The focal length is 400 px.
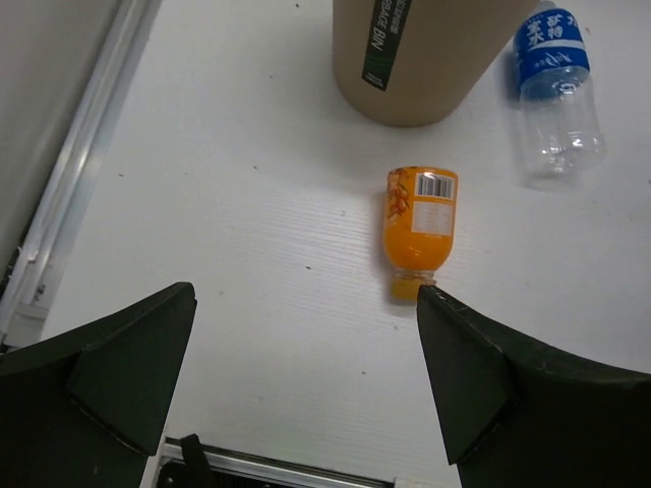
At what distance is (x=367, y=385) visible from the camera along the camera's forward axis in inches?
14.33

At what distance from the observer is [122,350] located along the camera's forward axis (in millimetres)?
97

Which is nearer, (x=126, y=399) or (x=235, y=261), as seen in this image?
(x=126, y=399)

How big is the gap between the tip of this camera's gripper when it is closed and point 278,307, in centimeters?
23.4

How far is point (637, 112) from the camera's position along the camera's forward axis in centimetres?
44.4

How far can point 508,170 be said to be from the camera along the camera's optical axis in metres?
0.42

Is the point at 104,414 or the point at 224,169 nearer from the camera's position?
the point at 104,414

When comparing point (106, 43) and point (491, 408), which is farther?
point (106, 43)

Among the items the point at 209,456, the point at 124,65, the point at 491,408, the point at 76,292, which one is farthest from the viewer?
the point at 124,65

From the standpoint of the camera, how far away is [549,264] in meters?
0.40

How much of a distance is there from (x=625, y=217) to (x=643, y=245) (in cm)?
3.3

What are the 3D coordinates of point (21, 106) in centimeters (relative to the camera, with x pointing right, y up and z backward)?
(-30.2, 14.5, -40.3)

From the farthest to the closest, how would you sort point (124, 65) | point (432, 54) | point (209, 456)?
point (124, 65)
point (209, 456)
point (432, 54)

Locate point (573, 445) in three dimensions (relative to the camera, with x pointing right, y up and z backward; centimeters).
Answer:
(3.9, -3.0, -6.0)

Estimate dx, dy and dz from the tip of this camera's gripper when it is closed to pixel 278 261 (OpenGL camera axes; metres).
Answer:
(-0.033, 0.003, -0.239)

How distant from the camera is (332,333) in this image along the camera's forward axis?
374mm

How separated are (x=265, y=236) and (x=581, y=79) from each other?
0.36 meters

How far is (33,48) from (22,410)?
1.548 feet

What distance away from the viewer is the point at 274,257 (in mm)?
389

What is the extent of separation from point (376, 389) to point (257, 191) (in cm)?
22.3

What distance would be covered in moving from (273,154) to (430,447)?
319 mm

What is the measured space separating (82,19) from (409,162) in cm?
40.7

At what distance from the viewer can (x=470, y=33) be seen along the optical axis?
281 mm

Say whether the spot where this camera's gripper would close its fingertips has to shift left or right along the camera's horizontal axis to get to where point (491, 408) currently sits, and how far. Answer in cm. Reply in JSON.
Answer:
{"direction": "right", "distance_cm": 4.2}

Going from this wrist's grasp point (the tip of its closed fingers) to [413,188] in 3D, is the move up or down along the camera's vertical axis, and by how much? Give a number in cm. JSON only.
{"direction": "up", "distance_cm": 6.7}

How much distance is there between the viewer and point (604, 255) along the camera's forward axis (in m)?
0.40

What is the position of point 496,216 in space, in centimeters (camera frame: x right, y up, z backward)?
(18.4, 3.3, -40.8)
